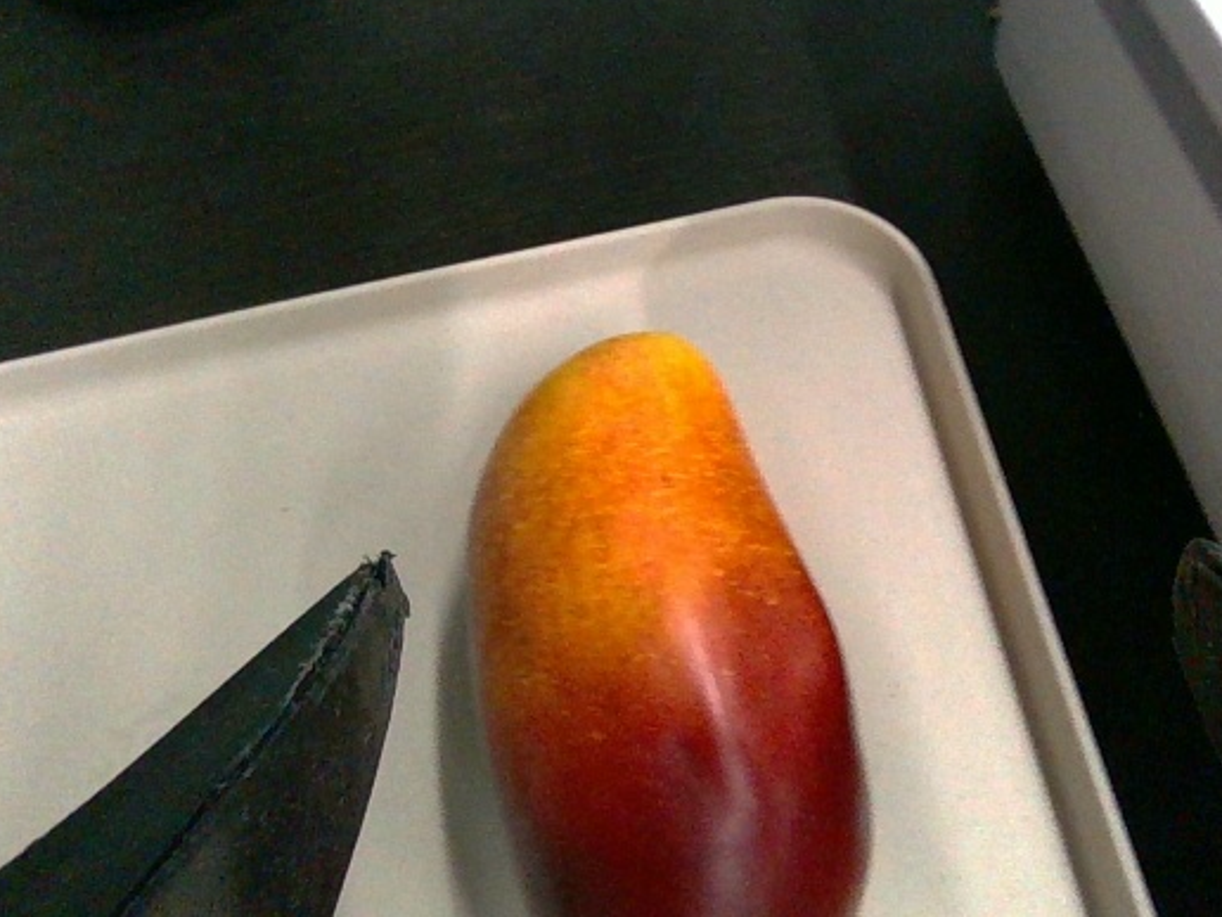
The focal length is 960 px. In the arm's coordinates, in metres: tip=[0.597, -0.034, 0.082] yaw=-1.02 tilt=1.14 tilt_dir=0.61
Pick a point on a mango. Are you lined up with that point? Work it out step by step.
Mango: pixel (661, 685)
Spot straight below the gripper: (810, 712)
Offset right in the picture ≈ -0.021 m
Offset up in the picture ≈ 0.002 m
Picture right, in the arm's axes = (cos(yaw), sin(yaw)) = (cos(-1.02), sin(-1.02)) = (0.523, -0.852)
Picture up, in the arm's axes = (-sin(yaw), cos(yaw)) = (0.852, 0.523)
Move = offset right · picture right + offset up · picture up = -0.021 · (0.523, -0.852) + 0.002 · (0.852, 0.523) = (-0.009, 0.019) m
Target = tip + move = (0.597, -0.034) + (-0.009, 0.019) = (0.588, -0.015) m
Length of the move = √((-0.009)² + 0.019²) = 0.021 m
Lined up (within 0.02 m)? 0.021 ≥ 0.02, so no
